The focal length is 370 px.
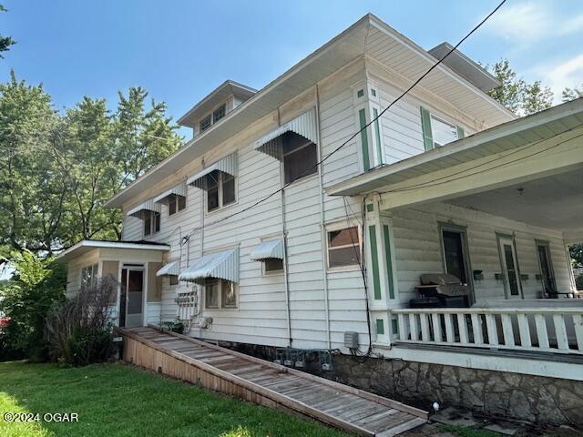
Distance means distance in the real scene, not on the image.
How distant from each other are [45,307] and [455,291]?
38.9ft

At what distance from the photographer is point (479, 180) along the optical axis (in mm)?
5117

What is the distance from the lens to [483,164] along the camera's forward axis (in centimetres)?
507

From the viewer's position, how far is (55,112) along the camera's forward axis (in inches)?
872

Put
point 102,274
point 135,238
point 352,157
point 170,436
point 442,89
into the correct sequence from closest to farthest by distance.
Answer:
point 170,436, point 352,157, point 442,89, point 102,274, point 135,238

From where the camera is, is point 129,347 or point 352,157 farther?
point 129,347

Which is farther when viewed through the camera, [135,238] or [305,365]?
[135,238]

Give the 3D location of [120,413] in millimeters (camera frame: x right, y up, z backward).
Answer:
(-2522, -2885, -5535)

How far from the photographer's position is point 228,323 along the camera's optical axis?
9.80 m

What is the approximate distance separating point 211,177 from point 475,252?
23.9 ft

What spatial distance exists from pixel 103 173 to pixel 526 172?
22131mm

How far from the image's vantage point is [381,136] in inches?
274

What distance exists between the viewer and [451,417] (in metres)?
4.96

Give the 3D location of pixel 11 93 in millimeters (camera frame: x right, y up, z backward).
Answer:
(-15366, 6871, -20562)

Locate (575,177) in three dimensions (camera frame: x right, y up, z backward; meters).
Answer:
(5.06, 0.72, -6.68)

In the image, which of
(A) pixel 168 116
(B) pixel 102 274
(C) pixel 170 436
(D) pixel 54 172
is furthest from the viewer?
(A) pixel 168 116

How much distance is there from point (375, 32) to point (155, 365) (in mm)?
8473

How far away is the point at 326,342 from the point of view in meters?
7.09

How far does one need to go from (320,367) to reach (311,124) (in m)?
4.90

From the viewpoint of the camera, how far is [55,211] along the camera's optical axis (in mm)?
21656

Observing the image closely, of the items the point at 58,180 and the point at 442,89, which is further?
the point at 58,180

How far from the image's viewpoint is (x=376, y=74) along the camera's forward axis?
7.30 metres

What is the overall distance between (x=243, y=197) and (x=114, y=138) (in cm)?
1612
